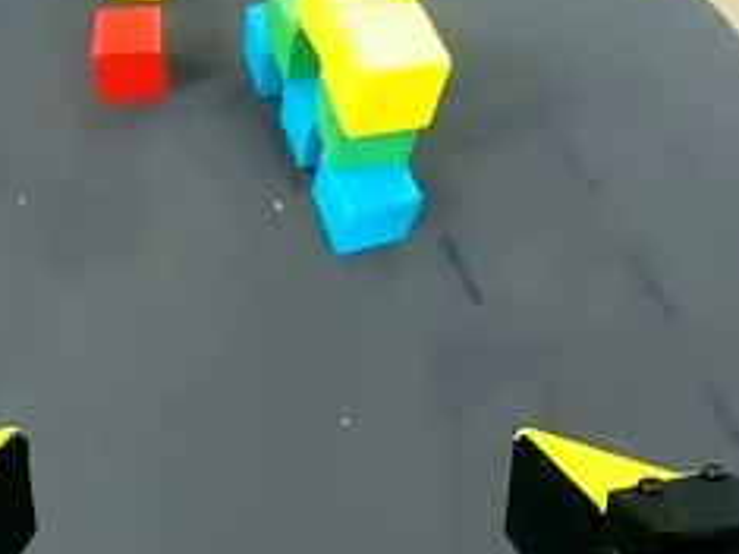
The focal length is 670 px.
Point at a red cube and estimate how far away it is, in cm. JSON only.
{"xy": [130, 48], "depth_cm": 26.8}
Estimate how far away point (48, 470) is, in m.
0.20
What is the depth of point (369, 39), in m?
0.20
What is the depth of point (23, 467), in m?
0.10
